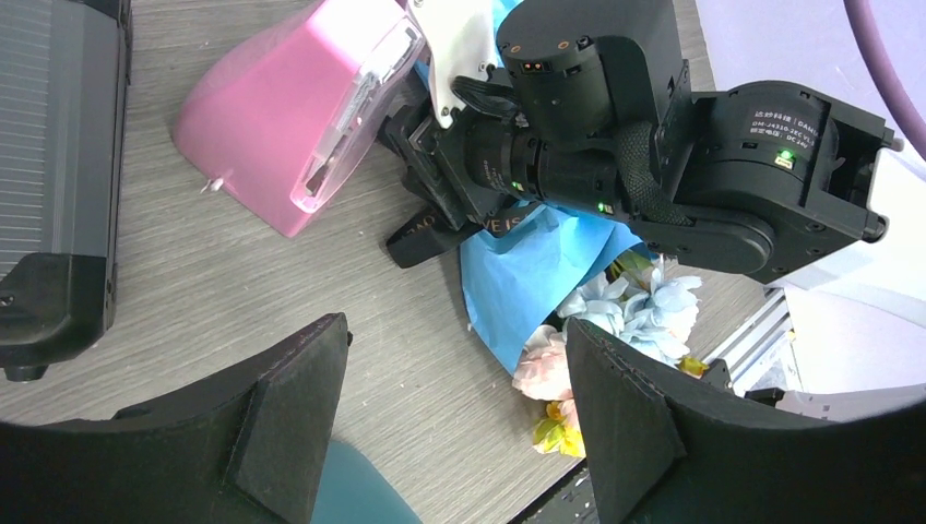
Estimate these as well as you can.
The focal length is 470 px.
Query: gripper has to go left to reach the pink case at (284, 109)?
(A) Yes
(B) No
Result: (A)
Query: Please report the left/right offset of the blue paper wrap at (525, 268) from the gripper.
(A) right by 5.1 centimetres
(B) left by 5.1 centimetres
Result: (A)
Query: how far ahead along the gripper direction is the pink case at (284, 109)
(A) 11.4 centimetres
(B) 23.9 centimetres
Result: (A)
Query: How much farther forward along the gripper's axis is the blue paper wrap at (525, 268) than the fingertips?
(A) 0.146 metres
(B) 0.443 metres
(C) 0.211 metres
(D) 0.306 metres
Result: (A)
